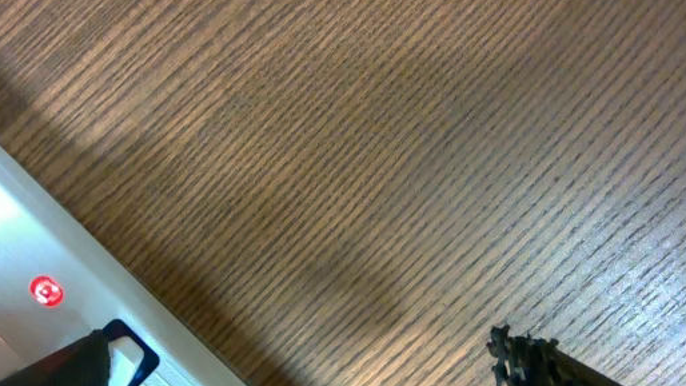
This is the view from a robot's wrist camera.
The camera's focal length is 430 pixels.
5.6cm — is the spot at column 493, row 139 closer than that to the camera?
No.

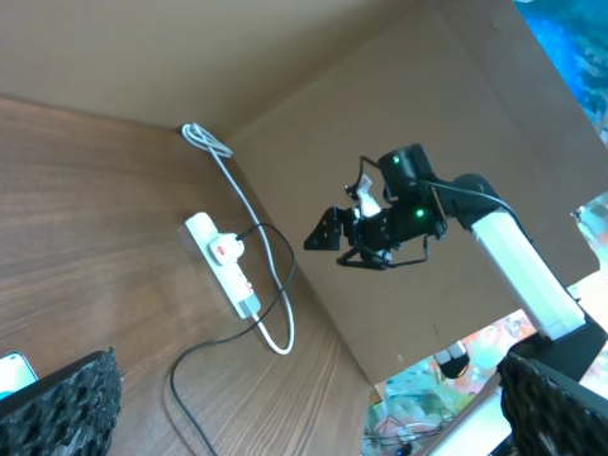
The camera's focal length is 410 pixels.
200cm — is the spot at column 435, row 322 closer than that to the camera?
Yes.

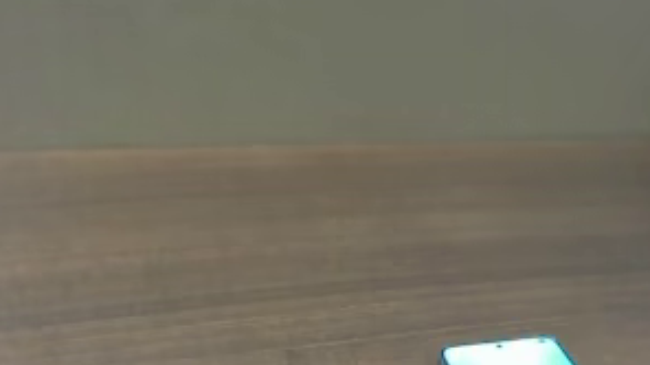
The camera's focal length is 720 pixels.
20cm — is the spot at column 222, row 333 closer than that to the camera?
No.

